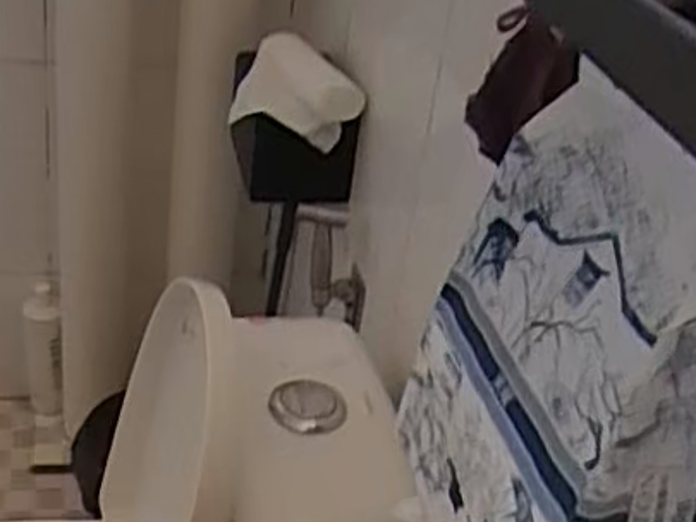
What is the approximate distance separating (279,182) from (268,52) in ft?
0.512

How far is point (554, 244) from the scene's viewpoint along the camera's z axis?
593mm

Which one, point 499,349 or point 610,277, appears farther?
point 499,349

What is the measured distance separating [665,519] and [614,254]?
13.2cm

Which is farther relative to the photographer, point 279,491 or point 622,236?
point 279,491

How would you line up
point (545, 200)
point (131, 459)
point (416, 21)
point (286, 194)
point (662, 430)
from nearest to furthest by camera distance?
point (662, 430)
point (545, 200)
point (416, 21)
point (131, 459)
point (286, 194)

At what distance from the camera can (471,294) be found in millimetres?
652

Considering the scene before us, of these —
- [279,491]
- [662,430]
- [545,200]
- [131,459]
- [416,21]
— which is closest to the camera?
[662,430]

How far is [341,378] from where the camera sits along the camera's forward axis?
0.965 m

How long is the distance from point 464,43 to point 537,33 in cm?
25.7

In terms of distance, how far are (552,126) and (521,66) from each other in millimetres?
101

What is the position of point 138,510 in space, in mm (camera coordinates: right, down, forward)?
(-231, 278, 1113)

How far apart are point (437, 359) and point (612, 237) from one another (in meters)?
0.160

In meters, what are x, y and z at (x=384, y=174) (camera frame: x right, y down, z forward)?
(0.035, -0.093, 1.125)

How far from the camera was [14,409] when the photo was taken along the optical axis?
1852mm

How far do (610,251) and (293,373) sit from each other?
0.469 m

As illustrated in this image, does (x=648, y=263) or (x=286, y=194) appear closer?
(x=648, y=263)

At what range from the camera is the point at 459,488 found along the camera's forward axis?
619mm

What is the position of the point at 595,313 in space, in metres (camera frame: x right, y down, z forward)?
(0.122, 0.027, 0.552)

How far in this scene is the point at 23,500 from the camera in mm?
1699

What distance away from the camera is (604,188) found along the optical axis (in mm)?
572

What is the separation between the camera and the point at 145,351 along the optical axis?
1021mm

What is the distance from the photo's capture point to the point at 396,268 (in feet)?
3.885
